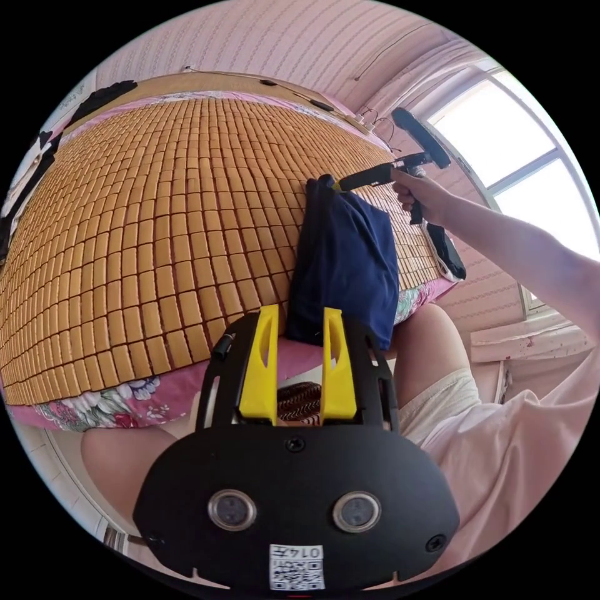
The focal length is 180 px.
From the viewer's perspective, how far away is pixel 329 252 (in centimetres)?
27.2

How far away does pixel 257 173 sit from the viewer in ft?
1.012

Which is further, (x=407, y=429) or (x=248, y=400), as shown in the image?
(x=407, y=429)

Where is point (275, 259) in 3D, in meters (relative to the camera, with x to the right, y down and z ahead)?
(-0.042, -0.073, 0.273)

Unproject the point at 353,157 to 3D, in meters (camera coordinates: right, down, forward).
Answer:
(0.206, -0.600, 0.545)

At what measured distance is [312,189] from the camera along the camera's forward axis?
1.104ft

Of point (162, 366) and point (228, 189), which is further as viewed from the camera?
point (228, 189)

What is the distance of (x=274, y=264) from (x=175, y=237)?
0.158 meters

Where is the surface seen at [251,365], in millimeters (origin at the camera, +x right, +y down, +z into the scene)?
(-24, 28, 78)

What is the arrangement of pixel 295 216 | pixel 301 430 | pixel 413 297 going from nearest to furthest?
pixel 301 430
pixel 295 216
pixel 413 297

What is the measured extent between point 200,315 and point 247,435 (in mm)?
194

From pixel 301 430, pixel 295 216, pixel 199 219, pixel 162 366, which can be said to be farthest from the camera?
pixel 295 216

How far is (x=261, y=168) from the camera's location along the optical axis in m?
0.319

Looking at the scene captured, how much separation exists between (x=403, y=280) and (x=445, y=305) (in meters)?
1.482

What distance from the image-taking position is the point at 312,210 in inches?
12.24

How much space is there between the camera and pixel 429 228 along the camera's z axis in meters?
0.587

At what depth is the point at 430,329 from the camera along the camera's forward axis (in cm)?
41.2

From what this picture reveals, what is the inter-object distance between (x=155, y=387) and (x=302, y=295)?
23.8 cm

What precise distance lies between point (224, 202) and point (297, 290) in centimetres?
20.3

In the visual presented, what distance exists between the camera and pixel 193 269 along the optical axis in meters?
0.213

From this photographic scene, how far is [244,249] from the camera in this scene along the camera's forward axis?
254mm

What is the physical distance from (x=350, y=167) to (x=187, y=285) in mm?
637

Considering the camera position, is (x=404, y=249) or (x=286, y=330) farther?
(x=404, y=249)
